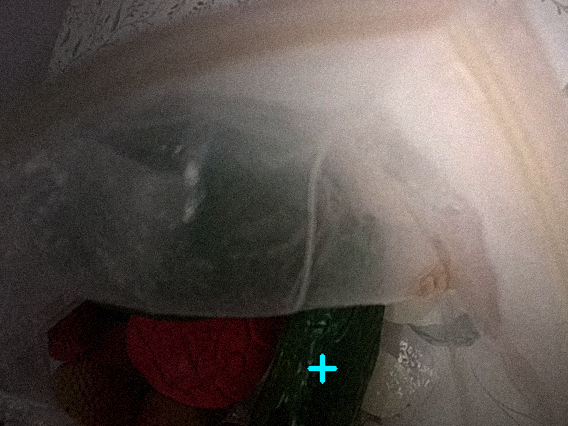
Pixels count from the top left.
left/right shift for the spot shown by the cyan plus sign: 8 millimeters to the right
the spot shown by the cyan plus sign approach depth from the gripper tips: 19 millimeters
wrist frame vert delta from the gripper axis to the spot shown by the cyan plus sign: 4 millimeters up
